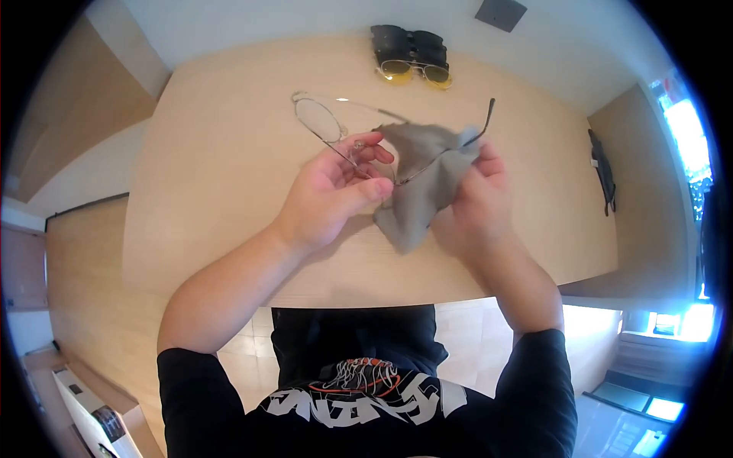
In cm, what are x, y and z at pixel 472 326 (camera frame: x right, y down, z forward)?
(59.1, 43.5, 108.4)

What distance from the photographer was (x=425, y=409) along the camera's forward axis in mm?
231

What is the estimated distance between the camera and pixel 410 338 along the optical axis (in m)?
0.50

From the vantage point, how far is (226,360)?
0.86 metres

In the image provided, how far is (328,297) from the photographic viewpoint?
28.5cm

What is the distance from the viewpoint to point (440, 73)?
1.245 ft

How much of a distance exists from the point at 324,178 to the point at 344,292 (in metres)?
0.14

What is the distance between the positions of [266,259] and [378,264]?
0.14 metres

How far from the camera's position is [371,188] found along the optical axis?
0.20 meters

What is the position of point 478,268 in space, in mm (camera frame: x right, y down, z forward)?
(154, 32, 276)

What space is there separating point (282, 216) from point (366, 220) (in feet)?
0.38

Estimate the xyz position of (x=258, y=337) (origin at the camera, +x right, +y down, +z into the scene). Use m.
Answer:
(-0.490, 0.455, 1.002)

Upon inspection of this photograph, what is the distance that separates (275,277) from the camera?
238 millimetres

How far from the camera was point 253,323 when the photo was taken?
991 mm

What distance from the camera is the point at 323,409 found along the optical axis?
0.780 ft
